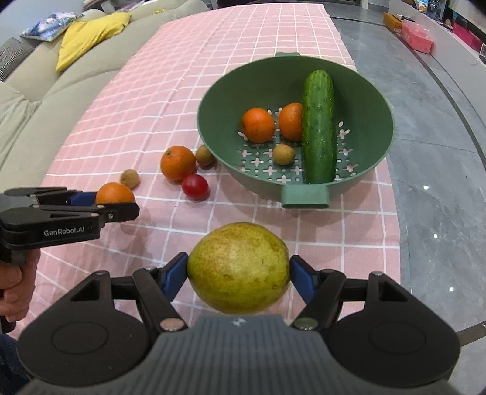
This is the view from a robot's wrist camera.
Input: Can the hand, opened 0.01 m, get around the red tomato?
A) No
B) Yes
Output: A
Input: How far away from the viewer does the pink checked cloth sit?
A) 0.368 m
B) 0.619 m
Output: A
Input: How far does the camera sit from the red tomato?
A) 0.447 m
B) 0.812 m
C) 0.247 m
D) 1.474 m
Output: C
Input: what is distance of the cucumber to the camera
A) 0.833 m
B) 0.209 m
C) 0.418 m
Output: B
